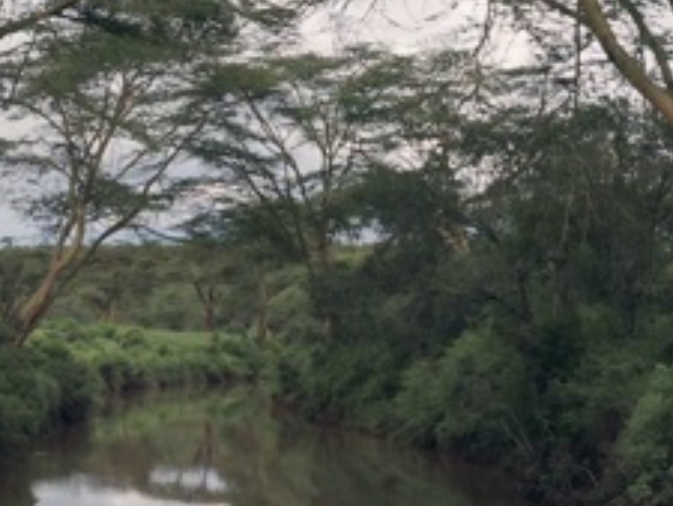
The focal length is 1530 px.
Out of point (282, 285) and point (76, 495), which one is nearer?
point (76, 495)

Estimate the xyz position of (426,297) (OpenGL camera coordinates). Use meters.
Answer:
(1.43, -0.73, -24.67)

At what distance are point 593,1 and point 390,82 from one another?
15.5m

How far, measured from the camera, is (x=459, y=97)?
15345 mm

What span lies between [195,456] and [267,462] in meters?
1.70

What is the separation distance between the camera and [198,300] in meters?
62.1

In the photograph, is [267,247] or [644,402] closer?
[644,402]

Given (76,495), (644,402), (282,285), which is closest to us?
(644,402)

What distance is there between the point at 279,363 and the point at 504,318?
19.6 metres

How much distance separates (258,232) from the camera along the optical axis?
108 feet

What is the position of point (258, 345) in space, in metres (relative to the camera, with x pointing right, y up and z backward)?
(-2.64, -3.14, -51.55)

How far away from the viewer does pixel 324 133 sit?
3269 cm

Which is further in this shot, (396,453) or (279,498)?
(396,453)

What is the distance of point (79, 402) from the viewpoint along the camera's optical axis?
30.5 m

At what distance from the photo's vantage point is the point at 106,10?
20064 mm

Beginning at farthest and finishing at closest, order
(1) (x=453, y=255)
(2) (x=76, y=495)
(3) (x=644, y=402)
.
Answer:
(1) (x=453, y=255), (2) (x=76, y=495), (3) (x=644, y=402)

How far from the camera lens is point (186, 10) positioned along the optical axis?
1970 cm

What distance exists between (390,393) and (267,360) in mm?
15867

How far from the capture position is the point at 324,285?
3071cm

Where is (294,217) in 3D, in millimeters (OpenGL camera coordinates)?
(-919, 774, -33136)

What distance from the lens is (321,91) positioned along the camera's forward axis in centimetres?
3135

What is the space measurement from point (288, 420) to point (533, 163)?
59.0 feet

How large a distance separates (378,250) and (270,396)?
1476 centimetres
